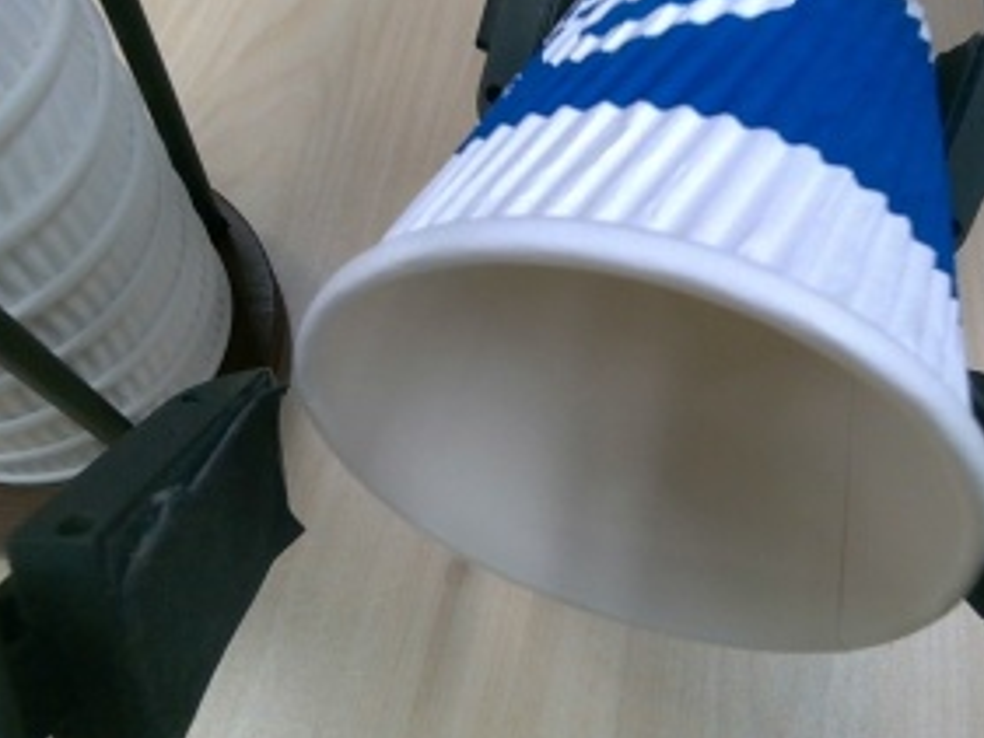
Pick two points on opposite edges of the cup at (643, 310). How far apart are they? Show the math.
Real size ≈ 6.9 cm
Edges: (299, 366), (952, 260)
Size in the image = √((952 - 299)² + (366 - 260)²) = 662 px
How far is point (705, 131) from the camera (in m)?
0.069
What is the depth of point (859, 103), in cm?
7.8
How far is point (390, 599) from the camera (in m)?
0.178
